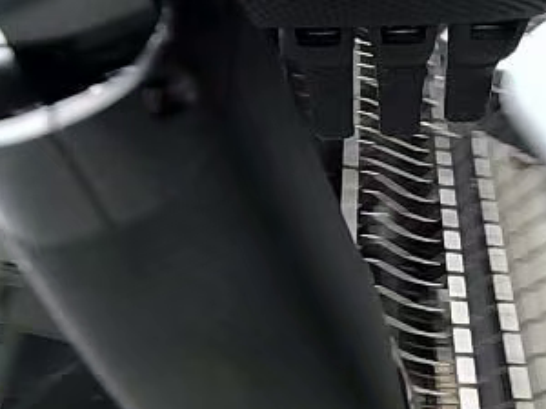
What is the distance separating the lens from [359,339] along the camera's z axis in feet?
0.226

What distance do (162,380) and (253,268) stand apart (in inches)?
0.70

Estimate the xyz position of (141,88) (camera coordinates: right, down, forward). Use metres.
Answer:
(-0.011, -0.010, 0.047)

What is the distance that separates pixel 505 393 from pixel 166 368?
1.180 feet

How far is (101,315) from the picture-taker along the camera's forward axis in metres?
0.060

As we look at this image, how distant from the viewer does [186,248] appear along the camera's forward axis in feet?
0.179

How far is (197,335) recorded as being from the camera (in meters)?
0.060

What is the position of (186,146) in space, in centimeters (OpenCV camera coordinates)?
(-0.7, -0.5, 5.0)

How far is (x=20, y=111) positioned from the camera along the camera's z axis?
0.052 meters

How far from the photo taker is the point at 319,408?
6.9cm

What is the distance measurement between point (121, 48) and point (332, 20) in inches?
1.48

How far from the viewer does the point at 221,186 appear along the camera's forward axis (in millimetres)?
53

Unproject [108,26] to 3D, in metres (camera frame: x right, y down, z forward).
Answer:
(-0.014, -0.016, 0.050)

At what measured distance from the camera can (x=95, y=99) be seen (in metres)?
0.047

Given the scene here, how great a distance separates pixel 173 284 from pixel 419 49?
88mm

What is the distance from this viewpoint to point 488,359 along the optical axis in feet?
1.210

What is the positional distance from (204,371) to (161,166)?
25 millimetres
